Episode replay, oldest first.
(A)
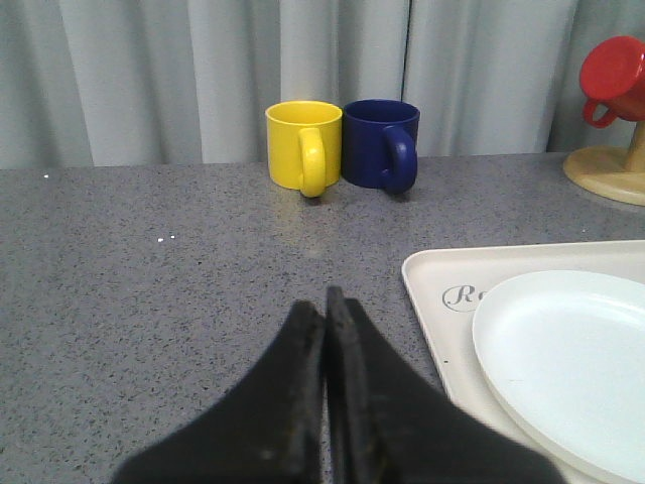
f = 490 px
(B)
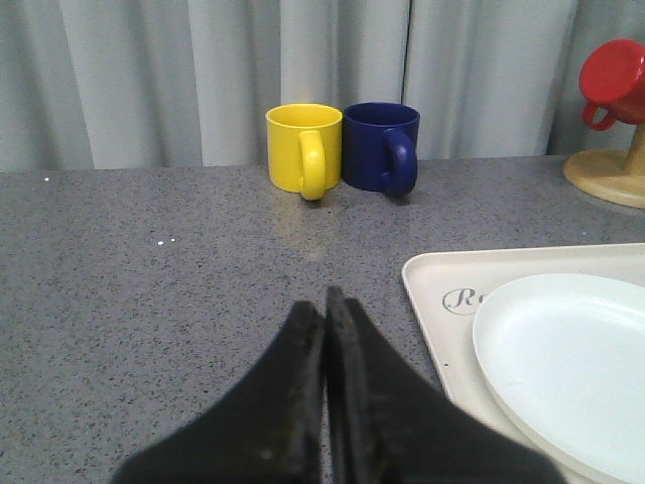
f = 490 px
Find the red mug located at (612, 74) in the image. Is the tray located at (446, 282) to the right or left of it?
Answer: left
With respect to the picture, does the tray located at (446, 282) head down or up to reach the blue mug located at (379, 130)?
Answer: up
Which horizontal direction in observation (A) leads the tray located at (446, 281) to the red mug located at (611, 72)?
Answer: right
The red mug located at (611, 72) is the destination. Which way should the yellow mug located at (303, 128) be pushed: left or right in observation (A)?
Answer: right
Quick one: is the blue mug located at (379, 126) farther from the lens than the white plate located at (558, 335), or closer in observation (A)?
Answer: farther
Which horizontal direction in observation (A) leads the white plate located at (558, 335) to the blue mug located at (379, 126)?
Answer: left
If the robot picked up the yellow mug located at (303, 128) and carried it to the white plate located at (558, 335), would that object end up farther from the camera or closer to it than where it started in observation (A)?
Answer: closer
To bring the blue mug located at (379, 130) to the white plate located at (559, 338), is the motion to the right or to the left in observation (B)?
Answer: right
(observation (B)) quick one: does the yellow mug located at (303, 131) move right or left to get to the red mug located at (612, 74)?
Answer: right
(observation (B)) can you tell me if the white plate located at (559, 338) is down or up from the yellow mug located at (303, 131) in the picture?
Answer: down
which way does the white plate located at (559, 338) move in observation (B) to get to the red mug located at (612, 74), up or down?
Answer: up
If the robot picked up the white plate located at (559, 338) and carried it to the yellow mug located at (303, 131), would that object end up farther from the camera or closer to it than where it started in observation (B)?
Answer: farther
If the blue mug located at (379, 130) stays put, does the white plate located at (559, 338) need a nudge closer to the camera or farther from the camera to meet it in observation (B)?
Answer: farther
